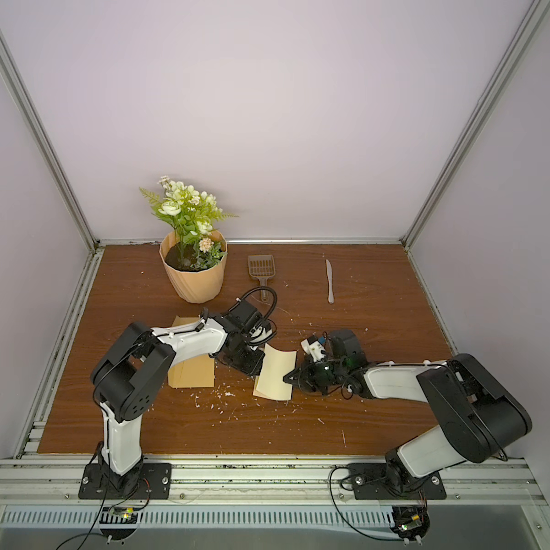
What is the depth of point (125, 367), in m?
0.525
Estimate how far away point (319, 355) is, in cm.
86.0
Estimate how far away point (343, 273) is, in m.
1.143
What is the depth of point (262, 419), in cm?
83.9
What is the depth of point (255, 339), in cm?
80.6
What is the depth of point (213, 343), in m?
0.655
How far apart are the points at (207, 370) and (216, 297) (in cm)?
24.5
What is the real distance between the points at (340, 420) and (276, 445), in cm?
17.5
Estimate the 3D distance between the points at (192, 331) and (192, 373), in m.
0.350
